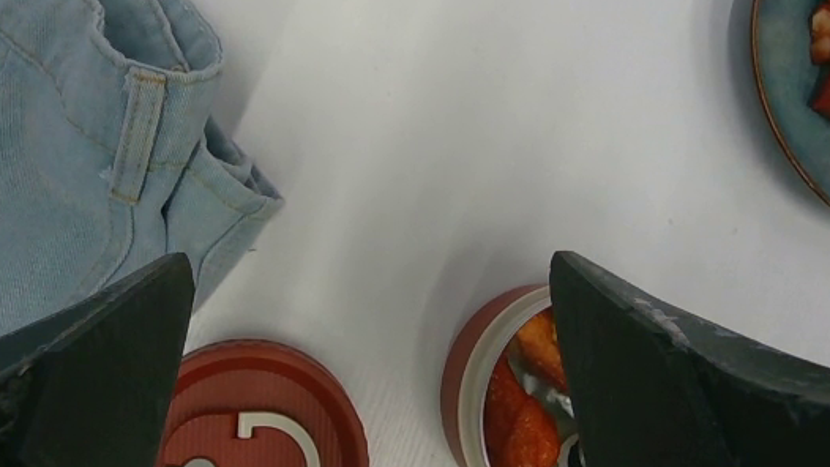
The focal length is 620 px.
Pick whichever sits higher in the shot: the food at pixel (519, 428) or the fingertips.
the fingertips
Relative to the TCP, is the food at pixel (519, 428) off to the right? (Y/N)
Y
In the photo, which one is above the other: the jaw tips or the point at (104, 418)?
the jaw tips
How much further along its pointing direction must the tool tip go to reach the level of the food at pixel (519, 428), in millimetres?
13 millimetres
